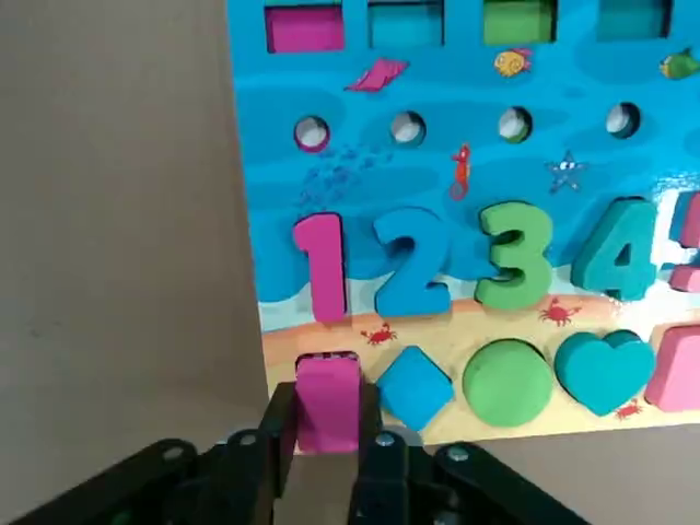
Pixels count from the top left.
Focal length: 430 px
Taken left-right from the claw, the green circle is located 0.068 m right.
Taken left-right from the claw, the teal heart is located 0.107 m right.
Taken left-right from the claw, the blue diamond is located 0.033 m right.
The distance between the lens and the green circle is 0.166 m.
